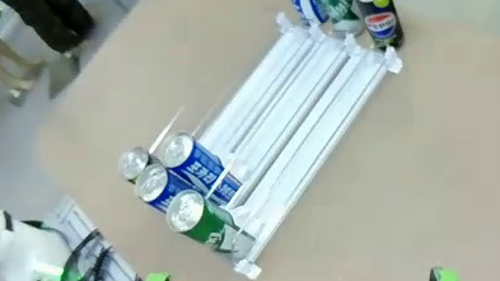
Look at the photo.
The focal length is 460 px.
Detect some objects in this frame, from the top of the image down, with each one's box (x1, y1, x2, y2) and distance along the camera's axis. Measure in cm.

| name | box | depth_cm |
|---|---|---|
| white plastic rack | [193, 14, 402, 280] | 69.8 |
| blue soda can | [162, 132, 240, 205] | 56.3 |
| blue soda can | [135, 161, 193, 212] | 55.4 |
| green soda can | [167, 191, 254, 257] | 51.5 |

